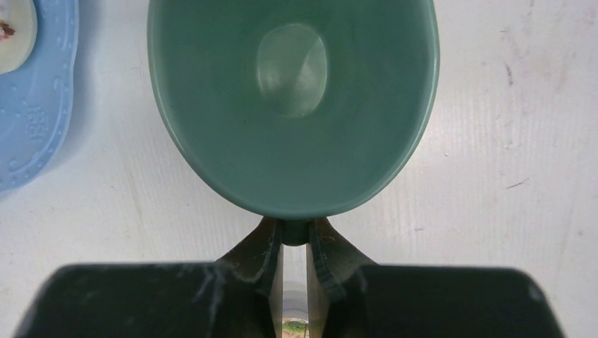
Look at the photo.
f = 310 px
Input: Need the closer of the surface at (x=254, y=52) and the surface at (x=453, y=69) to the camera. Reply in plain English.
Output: It looks like the surface at (x=254, y=52) is nearer.
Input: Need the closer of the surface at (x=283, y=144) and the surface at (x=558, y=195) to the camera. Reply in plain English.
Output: It looks like the surface at (x=283, y=144) is nearer.
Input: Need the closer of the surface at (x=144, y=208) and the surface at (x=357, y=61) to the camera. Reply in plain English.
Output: It looks like the surface at (x=357, y=61) is nearer.
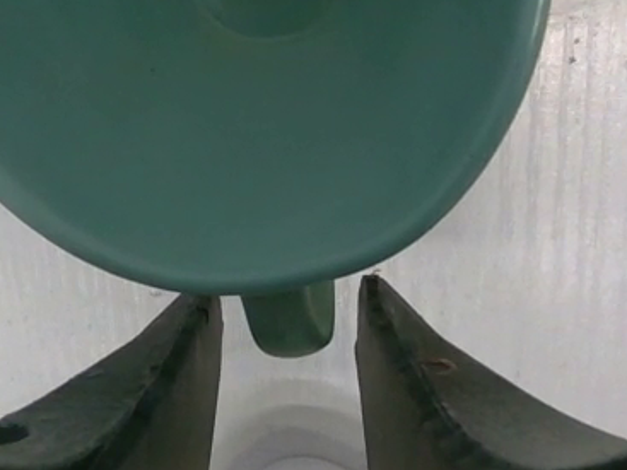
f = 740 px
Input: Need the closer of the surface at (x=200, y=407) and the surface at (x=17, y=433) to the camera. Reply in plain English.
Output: It looks like the surface at (x=17, y=433) is nearer.
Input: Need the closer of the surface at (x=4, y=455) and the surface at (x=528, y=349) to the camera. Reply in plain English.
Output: It looks like the surface at (x=4, y=455) is nearer.
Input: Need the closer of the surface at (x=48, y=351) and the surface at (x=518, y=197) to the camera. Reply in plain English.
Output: It looks like the surface at (x=518, y=197) is nearer.
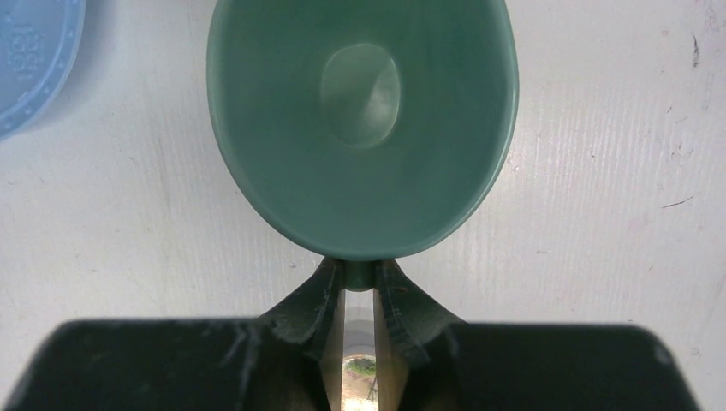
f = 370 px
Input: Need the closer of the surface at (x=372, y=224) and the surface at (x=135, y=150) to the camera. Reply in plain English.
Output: It looks like the surface at (x=372, y=224) is nearer.
